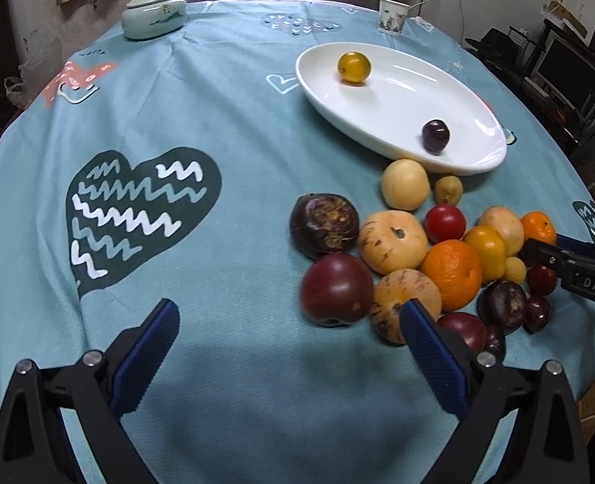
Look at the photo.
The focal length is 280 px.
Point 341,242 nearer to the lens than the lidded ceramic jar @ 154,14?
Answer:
Yes
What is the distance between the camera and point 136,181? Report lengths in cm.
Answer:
19.0
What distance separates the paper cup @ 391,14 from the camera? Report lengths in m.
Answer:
0.423
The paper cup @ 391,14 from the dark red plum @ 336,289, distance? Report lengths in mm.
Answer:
609
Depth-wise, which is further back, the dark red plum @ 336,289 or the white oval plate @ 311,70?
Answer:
white oval plate
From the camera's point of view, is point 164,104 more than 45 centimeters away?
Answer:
No
